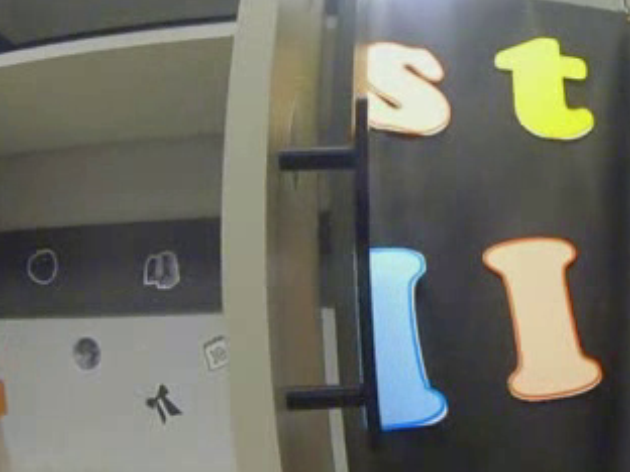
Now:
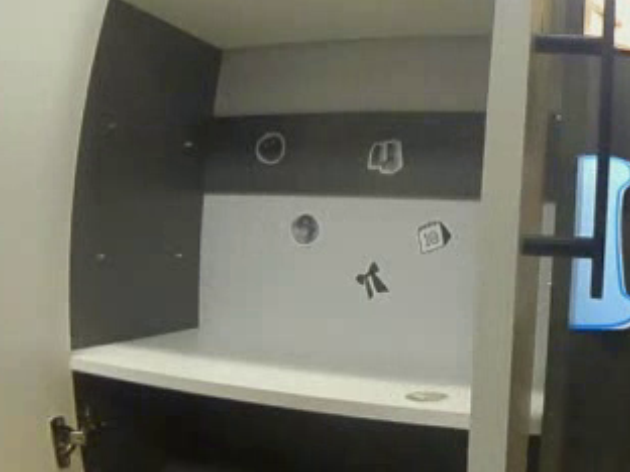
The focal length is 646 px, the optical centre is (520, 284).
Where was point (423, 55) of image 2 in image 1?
[197, 155]
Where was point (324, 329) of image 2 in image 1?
[119, 462]
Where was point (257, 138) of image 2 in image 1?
[28, 256]
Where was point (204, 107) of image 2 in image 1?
out of view
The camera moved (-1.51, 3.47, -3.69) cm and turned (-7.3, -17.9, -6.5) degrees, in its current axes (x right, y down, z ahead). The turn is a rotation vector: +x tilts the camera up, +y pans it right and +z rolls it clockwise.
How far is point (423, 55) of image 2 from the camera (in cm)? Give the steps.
Same point in image 1: (197, 155)
Lens distortion: too large to triangulate
Depth ≈ 82.0 cm
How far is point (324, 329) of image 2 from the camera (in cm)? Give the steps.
Same point in image 1: (119, 462)
Lens distortion: too large to triangulate
Depth ≈ 86.2 cm
